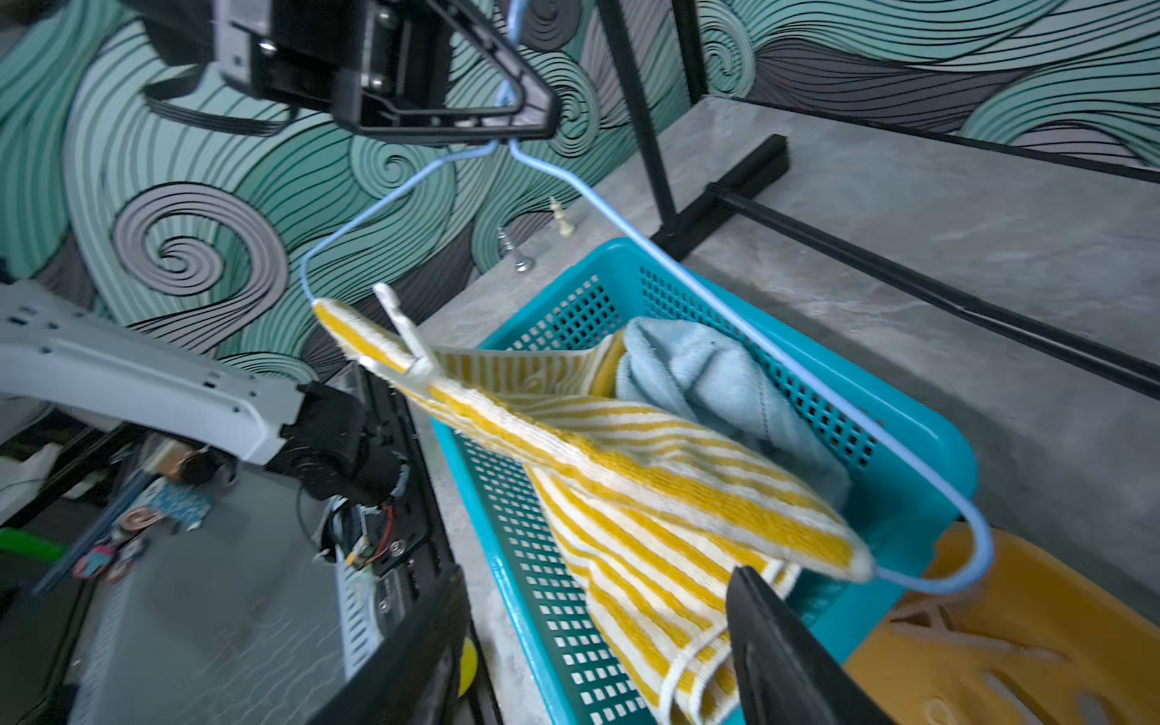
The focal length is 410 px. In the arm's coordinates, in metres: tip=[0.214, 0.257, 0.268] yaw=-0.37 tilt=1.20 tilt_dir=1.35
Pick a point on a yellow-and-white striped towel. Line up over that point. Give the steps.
Yellow-and-white striped towel: pixel (666, 504)
Going straight down, the gripper lands at: (725, 689)
Error right in the image: about 0.009 m (measured in the arm's xy plane; from this camera angle, the point appears left of the landing spot)
Error up in the image: about 0.042 m
Image right, in the arm's axes = (cos(yaw), sin(yaw)) = (cos(-0.37), sin(-0.37)) = (0.932, -0.362)
Image up, in the arm's axes = (-sin(yaw), cos(yaw)) = (0.362, 0.932)
Move = error right * image right + error up * image up = 0.009 * (0.932, -0.362) + 0.042 * (0.362, 0.932) = (0.024, 0.036) m
New position = tip + move = (0.214, 0.257) + (0.024, 0.036) = (0.238, 0.293) m
Length of the move = sqrt(0.024^2 + 0.036^2) = 0.043 m
Lined up before the move (within 0.02 m)? 0.043 >= 0.02, so no
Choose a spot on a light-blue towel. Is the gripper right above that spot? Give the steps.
Light-blue towel: pixel (686, 371)
Going straight down, the gripper lands at: (725, 689)
Error right in the image: about 0.020 m (measured in the arm's xy plane; from this camera angle, the point appears left of the landing spot)
Error up in the image: about 0.176 m
Image right, in the arm's axes = (cos(yaw), sin(yaw)) = (cos(-0.37), sin(-0.37)) = (0.932, -0.362)
Image up, in the arm's axes = (-sin(yaw), cos(yaw)) = (0.362, 0.932)
Move = error right * image right + error up * image up = 0.020 * (0.932, -0.362) + 0.176 * (0.362, 0.932) = (0.082, 0.157) m
New position = tip + move = (0.214, 0.257) + (0.082, 0.157) = (0.296, 0.414) m
Length of the move = sqrt(0.082^2 + 0.157^2) = 0.177 m
Lined up (within 0.02 m)? 0.177 >= 0.02, so no
